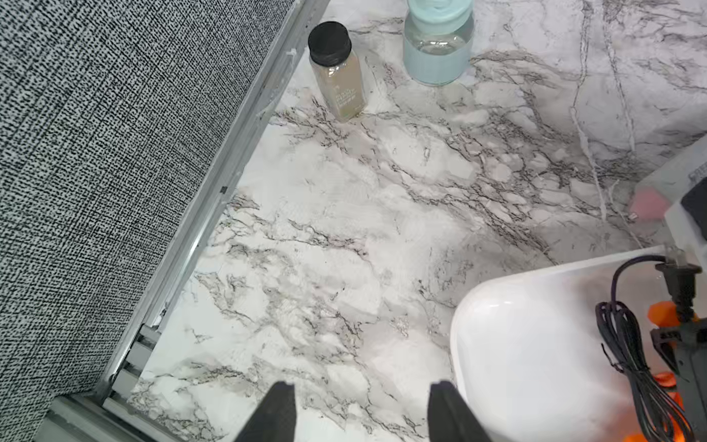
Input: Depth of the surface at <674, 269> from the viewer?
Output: 8.6 in
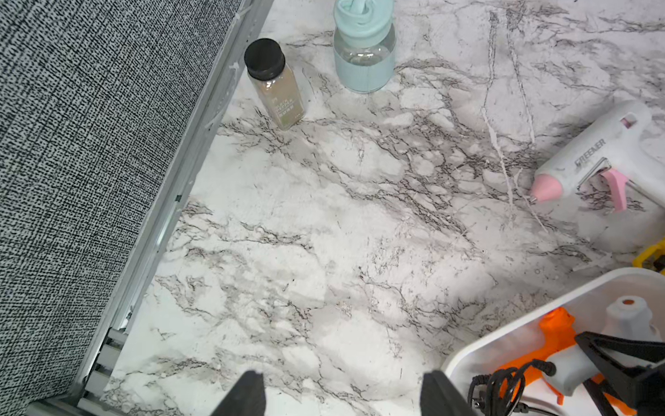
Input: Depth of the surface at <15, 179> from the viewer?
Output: 11.7 in
